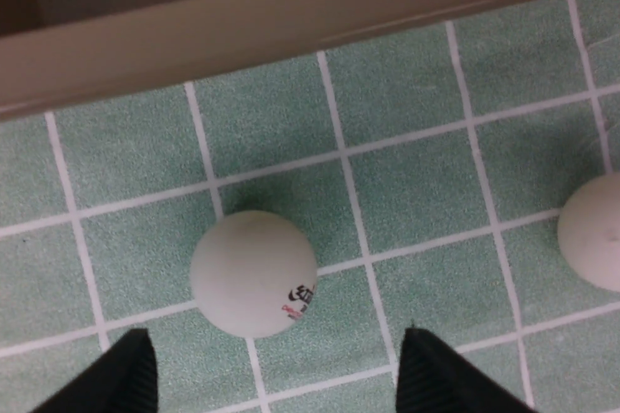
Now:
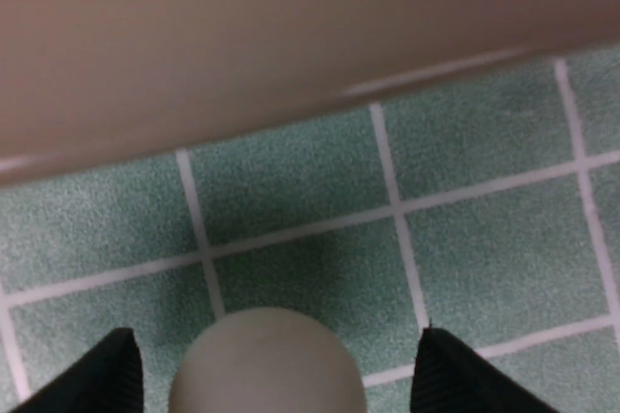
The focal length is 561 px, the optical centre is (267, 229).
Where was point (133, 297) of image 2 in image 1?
[163, 212]
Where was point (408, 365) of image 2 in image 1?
[351, 261]
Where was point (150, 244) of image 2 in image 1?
[174, 177]
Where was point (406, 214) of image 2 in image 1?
[349, 157]
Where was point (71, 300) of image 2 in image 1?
[122, 214]
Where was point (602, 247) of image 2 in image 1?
[484, 179]
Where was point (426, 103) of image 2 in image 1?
[362, 80]
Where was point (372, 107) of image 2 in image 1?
[325, 84]
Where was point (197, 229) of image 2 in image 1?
[207, 167]
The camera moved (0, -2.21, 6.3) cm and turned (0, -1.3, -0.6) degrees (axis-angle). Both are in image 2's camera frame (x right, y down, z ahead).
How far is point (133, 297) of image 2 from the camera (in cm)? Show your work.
In image 1: (163, 212)
Lens distortion: small
Corrected for the turn = (163, 212) rotated by (0, 1.3, 0.6) degrees = (176, 211)
Shift in y = 211 - 297 = -86 px
Pixels from centre = 211 - 229 = -18 px
Depth = (focal length * move down - pixels from centre * move ahead) / shift = (561 * (-2.21) - (-18) * 6.3) / (-86) = (-1239.81 - (-113.4)) / (-86) = -1126.41 / (-86) = 13.1 cm
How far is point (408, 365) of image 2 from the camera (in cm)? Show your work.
In image 1: (351, 261)
Lens distortion: small
Corrected for the turn = (351, 261) rotated by (0, 1.3, 0.6) degrees = (364, 262)
Shift in y = 262 - 365 = -103 px
Pixels from centre = 262 - 229 = 33 px
Depth = (focal length * move down - pixels from centre * move ahead) / shift = (561 * (-2.21) - 33 * 6.3) / (-103) = (-1239.81 - 207.9) / (-103) = -1447.71 / (-103) = 14.1 cm
